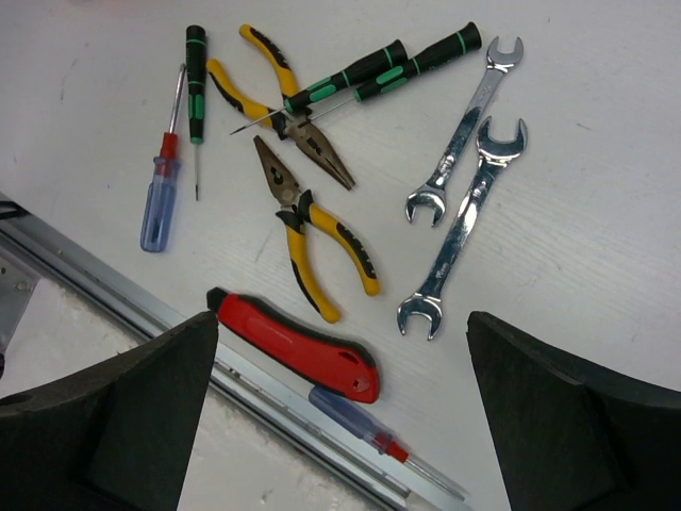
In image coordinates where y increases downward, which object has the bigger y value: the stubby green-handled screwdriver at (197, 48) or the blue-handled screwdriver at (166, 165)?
The blue-handled screwdriver
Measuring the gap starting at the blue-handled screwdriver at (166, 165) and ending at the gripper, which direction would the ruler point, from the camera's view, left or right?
Right
